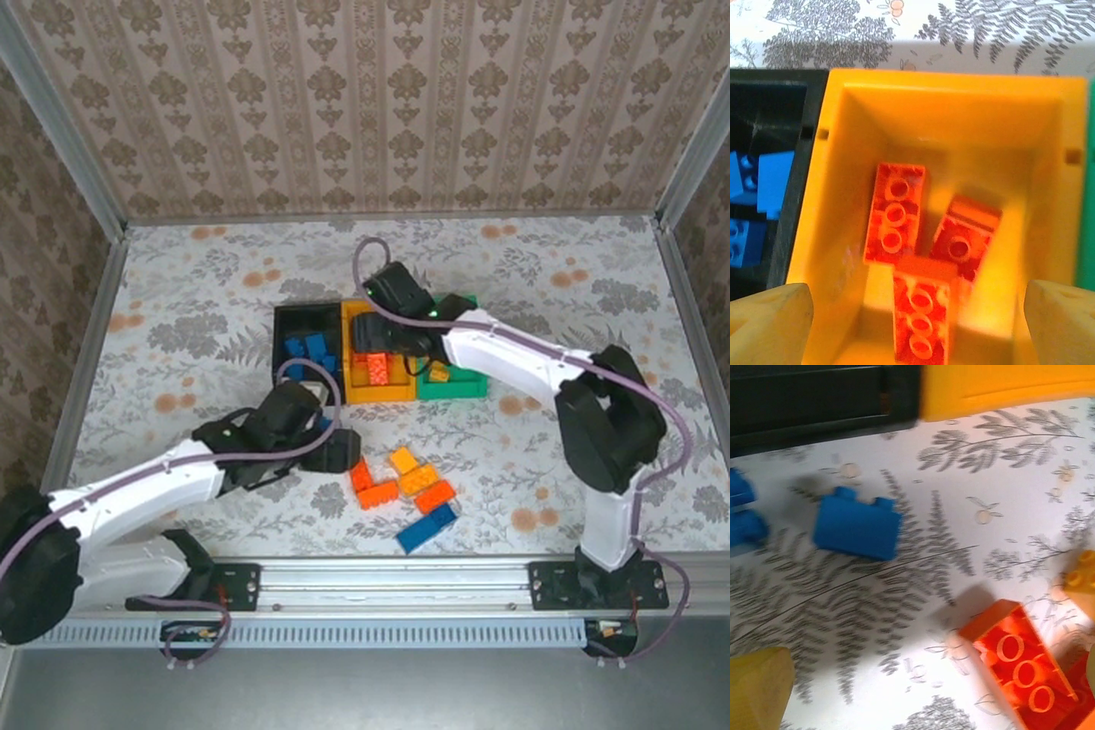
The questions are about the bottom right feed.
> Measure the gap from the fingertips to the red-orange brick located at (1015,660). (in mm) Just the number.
68
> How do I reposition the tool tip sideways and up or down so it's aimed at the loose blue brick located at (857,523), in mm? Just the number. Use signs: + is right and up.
[-31, 31]
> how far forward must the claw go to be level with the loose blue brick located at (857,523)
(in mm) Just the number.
37
